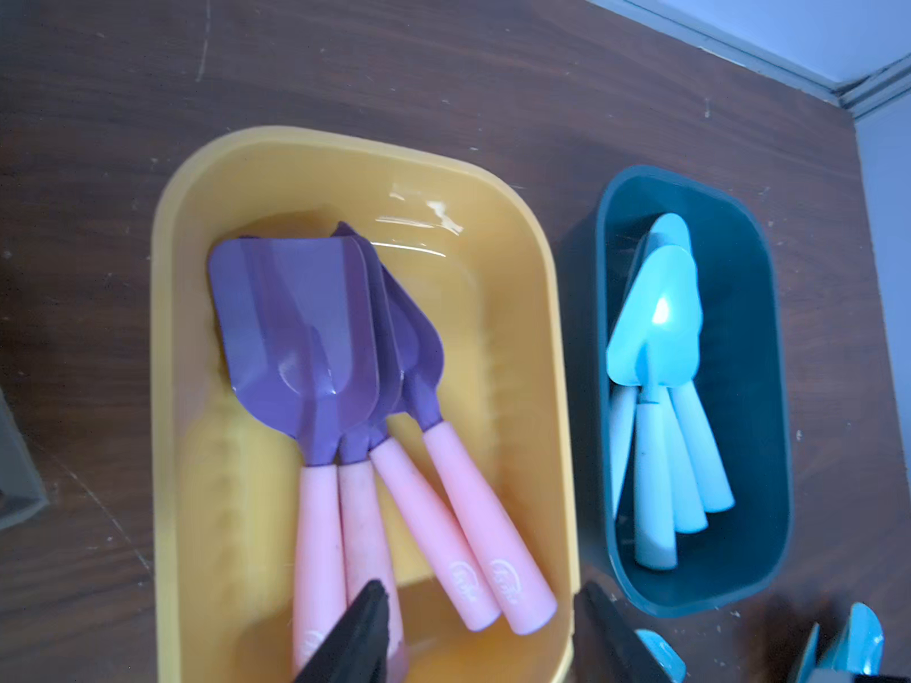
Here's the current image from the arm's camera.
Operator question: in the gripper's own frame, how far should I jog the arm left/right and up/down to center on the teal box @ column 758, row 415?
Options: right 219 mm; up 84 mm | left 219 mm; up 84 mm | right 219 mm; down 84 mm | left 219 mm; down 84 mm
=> right 219 mm; down 84 mm
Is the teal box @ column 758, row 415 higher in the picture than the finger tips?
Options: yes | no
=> yes
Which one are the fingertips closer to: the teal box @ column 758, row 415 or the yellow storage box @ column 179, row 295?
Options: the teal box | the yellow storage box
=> the yellow storage box
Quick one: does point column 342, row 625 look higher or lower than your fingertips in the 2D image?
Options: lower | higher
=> lower
